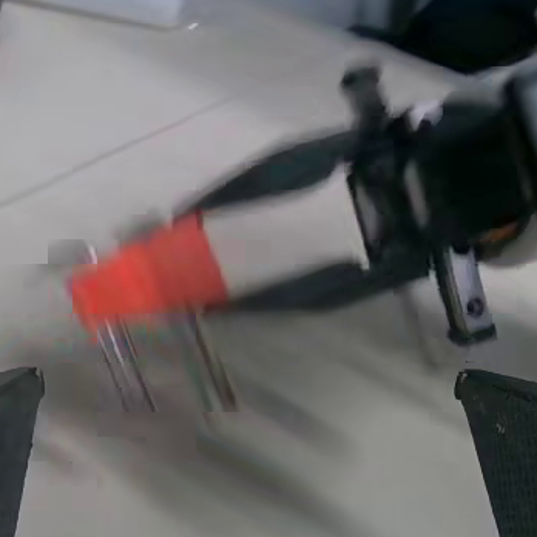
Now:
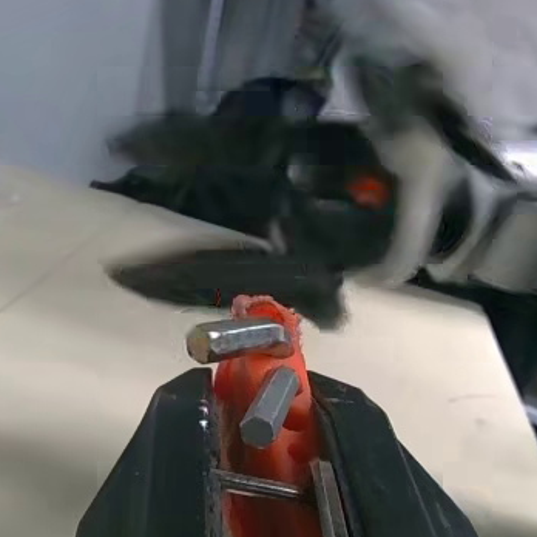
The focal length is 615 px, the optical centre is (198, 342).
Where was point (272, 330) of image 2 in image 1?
moved
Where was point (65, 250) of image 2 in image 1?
[284, 69]
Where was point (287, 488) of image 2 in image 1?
on the gripper
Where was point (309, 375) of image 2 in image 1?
on the gripper
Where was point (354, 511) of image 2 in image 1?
on the gripper
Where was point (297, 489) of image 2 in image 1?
on the gripper
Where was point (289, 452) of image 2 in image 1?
on the gripper
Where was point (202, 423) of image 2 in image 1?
on the gripper
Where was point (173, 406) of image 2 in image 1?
on the gripper
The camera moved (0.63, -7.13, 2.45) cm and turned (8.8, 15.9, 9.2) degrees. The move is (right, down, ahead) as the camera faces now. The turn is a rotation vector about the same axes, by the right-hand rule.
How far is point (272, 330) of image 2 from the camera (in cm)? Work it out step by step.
In image 1: it moved, so can't triangulate
Estimated depth ≈ 9.1 cm
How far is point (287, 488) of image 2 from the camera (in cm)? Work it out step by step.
In image 1: it moves with the camera, so can't triangulate
Estimated depth ≈ 7.4 cm
